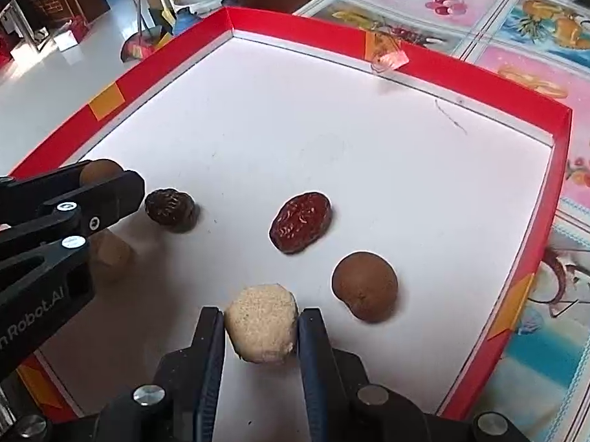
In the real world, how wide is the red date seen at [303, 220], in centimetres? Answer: ~2.0cm
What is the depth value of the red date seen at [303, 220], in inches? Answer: ~6.5in
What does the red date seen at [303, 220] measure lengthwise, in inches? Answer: ~1.2in
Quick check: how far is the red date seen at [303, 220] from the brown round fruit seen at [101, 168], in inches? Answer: ~3.5in
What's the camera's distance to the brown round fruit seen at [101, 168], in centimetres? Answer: ~16.3cm
